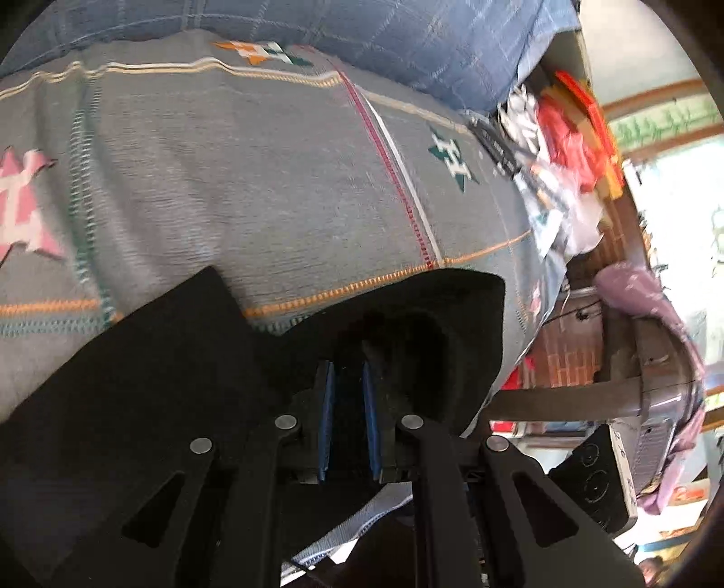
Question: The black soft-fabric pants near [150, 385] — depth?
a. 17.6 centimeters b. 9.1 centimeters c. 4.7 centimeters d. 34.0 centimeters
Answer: b.

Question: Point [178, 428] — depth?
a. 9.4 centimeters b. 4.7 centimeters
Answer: a.

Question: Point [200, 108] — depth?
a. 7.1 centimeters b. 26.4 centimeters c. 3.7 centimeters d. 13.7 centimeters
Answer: d.

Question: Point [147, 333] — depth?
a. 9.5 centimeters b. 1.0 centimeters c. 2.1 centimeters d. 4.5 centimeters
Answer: a.

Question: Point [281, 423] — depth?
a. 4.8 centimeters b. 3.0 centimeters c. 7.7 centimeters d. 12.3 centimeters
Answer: c.

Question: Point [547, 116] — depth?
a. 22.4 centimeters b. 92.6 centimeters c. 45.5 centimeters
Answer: c.

